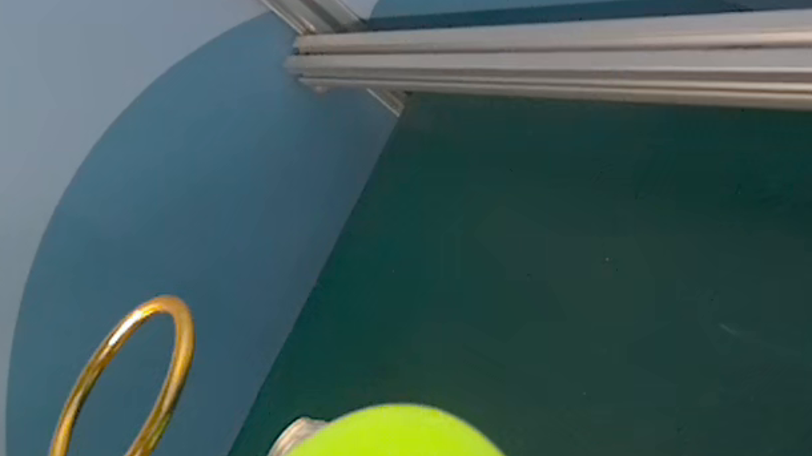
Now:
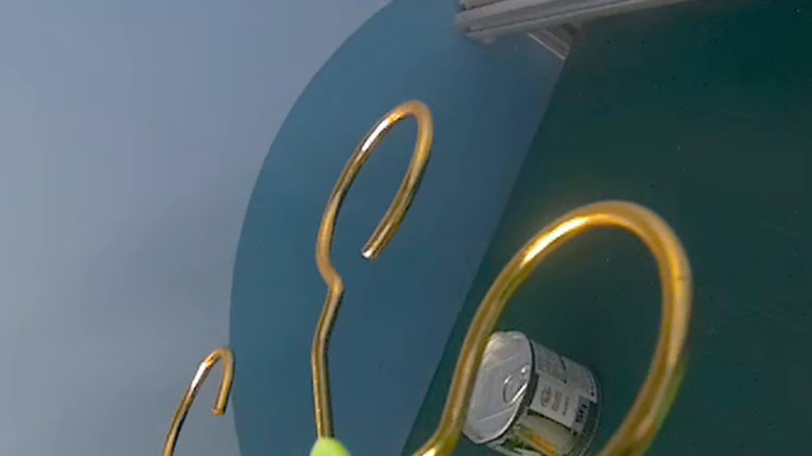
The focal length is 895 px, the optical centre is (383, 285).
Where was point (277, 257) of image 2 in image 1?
[73, 301]
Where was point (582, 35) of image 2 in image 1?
[418, 100]
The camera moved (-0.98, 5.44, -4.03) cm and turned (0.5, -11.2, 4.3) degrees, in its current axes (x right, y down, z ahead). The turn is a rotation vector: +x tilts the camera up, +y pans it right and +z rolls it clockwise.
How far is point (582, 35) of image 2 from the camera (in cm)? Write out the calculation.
Same point in image 1: (418, 100)
Lens distortion: small, but non-square pixels can throw off triangulation
Estimated depth ~ 79.2 cm
